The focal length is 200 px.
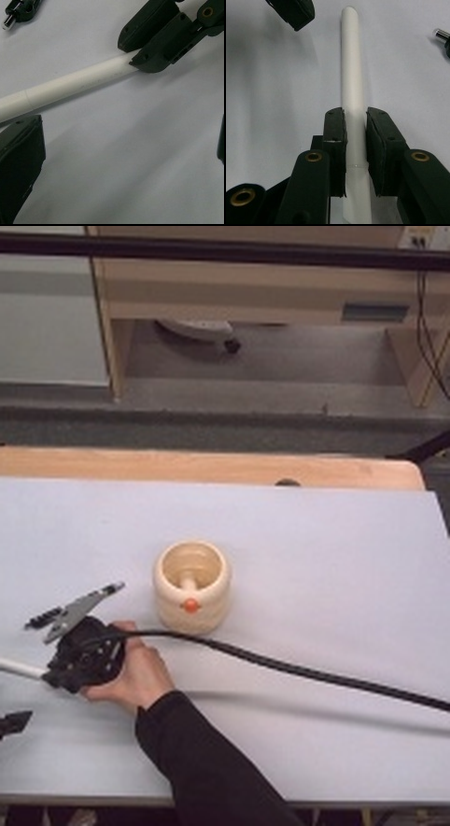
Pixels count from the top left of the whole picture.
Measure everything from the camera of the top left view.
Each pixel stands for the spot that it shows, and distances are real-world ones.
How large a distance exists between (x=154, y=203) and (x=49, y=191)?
0.059 m

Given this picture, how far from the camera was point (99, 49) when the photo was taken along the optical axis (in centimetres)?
14.4

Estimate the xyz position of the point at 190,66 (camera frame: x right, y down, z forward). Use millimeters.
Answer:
(57, -33, 148)

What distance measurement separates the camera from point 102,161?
0.118 m

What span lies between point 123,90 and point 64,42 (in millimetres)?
54

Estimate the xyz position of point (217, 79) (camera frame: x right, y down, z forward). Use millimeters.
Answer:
(77, -23, 147)

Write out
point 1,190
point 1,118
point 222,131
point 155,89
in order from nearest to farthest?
point 1,190
point 222,131
point 1,118
point 155,89

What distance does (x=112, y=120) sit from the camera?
0.418 feet

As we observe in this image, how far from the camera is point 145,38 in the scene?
0.416 ft

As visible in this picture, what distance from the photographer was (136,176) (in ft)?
0.387

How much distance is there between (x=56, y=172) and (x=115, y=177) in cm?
3.3

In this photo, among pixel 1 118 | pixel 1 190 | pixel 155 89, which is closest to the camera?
pixel 1 190

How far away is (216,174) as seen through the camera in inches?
4.86

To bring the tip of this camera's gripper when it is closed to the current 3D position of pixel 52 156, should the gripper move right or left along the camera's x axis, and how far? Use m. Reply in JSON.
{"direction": "left", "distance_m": 0.043}

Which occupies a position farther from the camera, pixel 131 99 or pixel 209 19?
pixel 131 99

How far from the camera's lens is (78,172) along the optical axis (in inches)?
4.52

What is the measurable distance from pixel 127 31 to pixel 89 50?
0.099 feet

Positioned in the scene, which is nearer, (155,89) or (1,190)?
(1,190)

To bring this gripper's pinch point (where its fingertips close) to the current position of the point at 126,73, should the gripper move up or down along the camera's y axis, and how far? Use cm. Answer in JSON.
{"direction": "up", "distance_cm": 3.3}

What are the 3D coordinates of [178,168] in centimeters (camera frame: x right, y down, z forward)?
(4.0, 3.4, 12.2)

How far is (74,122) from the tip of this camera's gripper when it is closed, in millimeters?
34

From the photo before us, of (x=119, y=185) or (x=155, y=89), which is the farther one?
(x=155, y=89)

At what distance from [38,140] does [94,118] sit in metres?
0.047

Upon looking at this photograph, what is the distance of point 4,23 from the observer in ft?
0.436

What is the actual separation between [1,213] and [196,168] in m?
0.106

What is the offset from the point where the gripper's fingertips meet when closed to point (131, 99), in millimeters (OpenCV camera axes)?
(4, -16, 20)

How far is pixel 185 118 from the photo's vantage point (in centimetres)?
13.4
